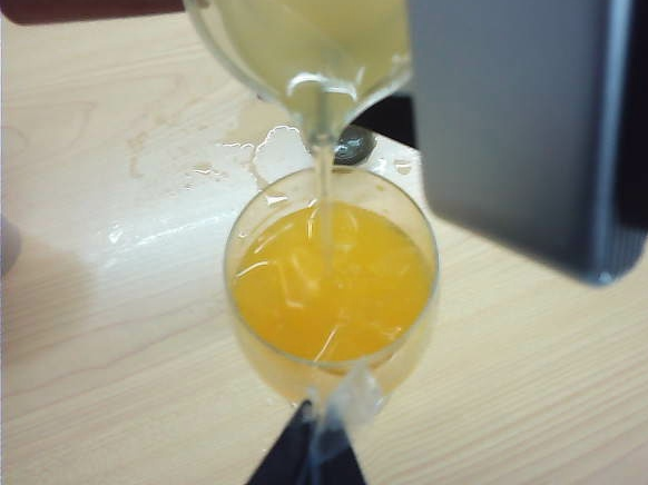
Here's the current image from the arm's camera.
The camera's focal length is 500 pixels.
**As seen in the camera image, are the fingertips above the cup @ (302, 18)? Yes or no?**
No.

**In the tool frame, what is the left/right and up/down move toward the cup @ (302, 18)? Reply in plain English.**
To line the gripper up with the cup @ (302, 18) in its own frame, it should move 0.007 m to the left and 0.062 m up.

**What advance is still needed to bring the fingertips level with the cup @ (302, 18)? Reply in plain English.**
In the pointing direction, the distance still to close between the jaws and the cup @ (302, 18) is 0.070 m.

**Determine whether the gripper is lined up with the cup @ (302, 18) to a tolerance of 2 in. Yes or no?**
no

